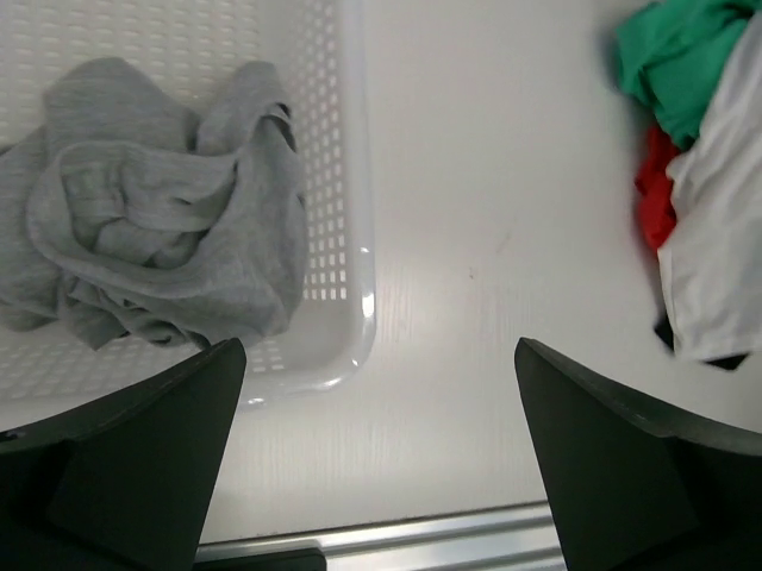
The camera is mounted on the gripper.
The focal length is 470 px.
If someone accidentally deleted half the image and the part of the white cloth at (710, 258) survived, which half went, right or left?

Left.

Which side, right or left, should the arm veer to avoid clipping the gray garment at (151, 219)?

Right.

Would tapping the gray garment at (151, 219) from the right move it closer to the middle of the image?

No.

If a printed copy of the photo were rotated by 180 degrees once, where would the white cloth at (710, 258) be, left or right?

Left.

